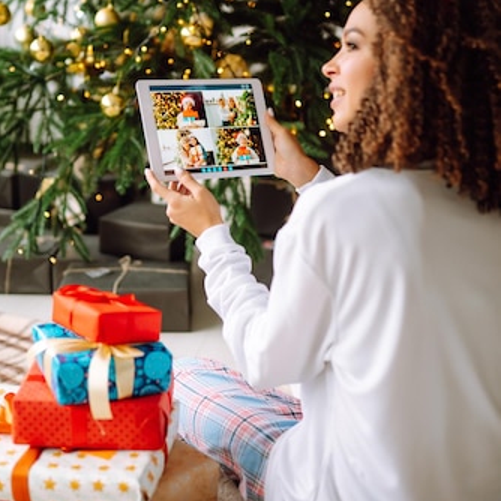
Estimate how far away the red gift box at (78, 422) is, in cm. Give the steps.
Opposite edges: (12, 403), (167, 432)
Actual size: about 21.0 cm
Size in the image = sqrt((167 - 12)^2 + (432 - 403)^2) = 158 px
Focal length: about 840 px
Distance from the camera = focal length * actual size / size in the image = 840 * 21.0 / 158 = 111.6 cm
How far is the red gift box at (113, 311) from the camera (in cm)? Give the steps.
Opposite edges: (52, 307), (161, 328)
Actual size: about 15.0 cm
Size in the image = sqrt((161 - 52)^2 + (328 - 307)^2) = 111 px
Distance from the camera = focal length * actual size / size in the image = 840 * 15.0 / 111 = 113.5 cm
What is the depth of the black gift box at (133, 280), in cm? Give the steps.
Opposite edges: (55, 262), (192, 302)
Actual size: about 36.8 cm
Size in the image = sqrt((192 - 55)^2 + (302 - 262)^2) = 143 px
Distance from the camera = focal length * actual size / size in the image = 840 * 36.8 / 143 = 216.2 cm
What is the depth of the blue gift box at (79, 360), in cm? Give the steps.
Opposite edges: (35, 359), (170, 382)
Actual size: about 18.0 cm
Size in the image = sqrt((170 - 35)^2 + (382 - 359)^2) = 137 px
Distance from the camera = focal length * actual size / size in the image = 840 * 18.0 / 137 = 110.4 cm
